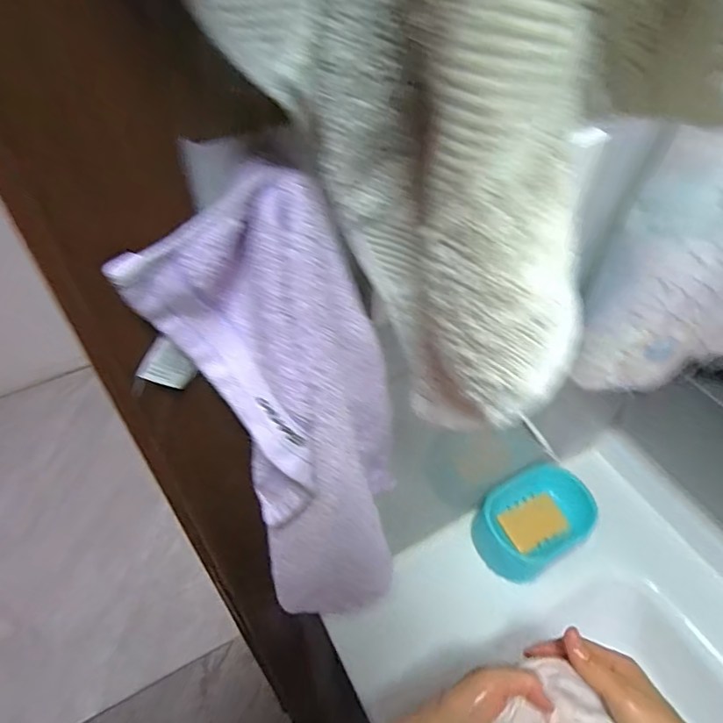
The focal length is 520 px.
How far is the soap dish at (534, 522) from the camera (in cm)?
69.9
